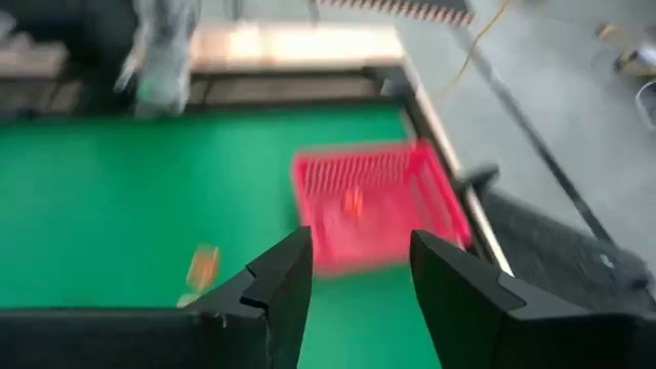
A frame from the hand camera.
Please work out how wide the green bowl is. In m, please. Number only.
green bowl not visible
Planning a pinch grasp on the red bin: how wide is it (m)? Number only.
0.155
